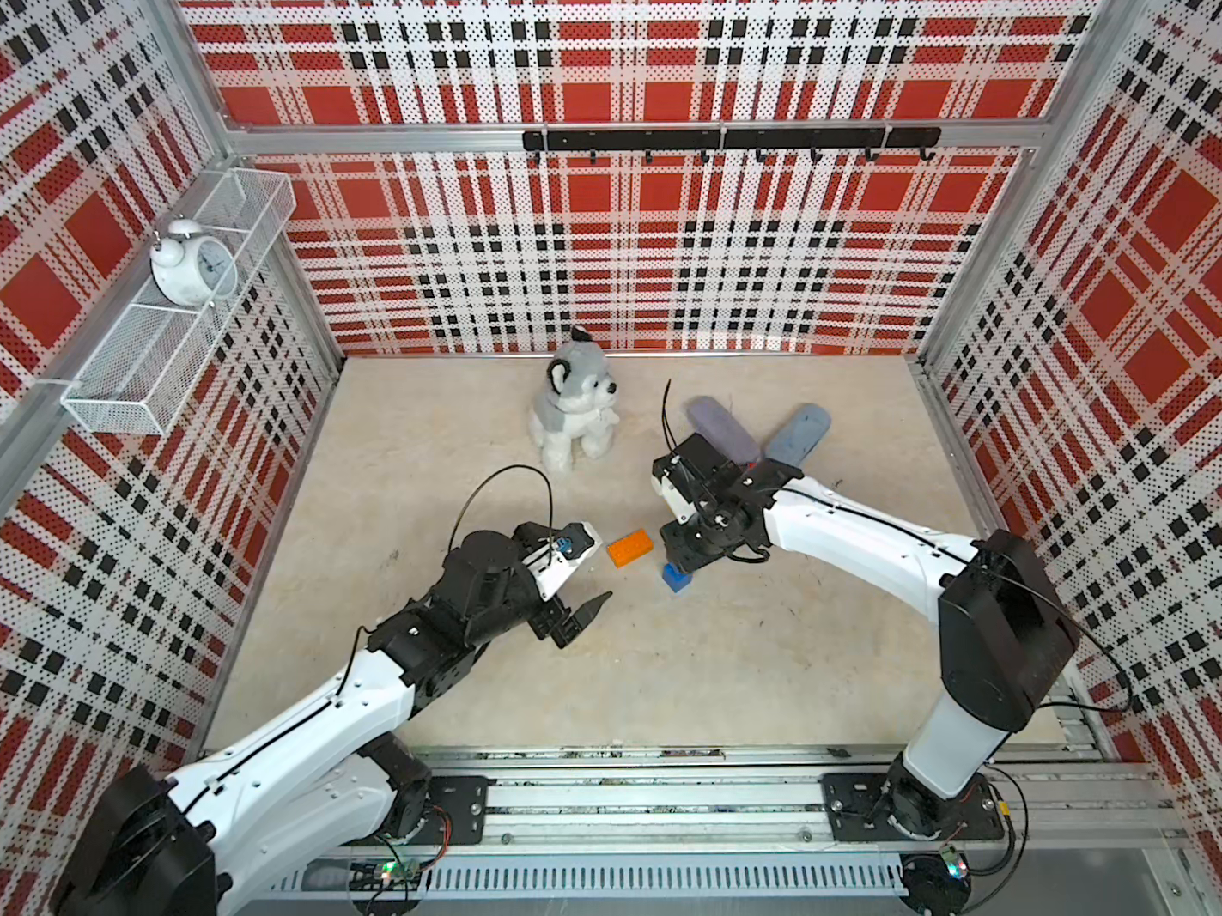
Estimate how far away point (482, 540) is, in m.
0.630
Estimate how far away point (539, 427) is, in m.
1.062
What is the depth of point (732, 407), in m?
1.160
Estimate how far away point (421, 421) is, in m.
1.160
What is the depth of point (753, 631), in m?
0.898
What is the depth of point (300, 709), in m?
0.502
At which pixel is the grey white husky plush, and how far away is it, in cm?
(574, 415), 100.3 cm
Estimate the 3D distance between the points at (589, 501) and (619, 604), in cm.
19.3
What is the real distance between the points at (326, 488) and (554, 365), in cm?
46.6
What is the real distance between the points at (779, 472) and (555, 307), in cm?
69.0
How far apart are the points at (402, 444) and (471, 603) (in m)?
0.563
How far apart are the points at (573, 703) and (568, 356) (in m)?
0.483
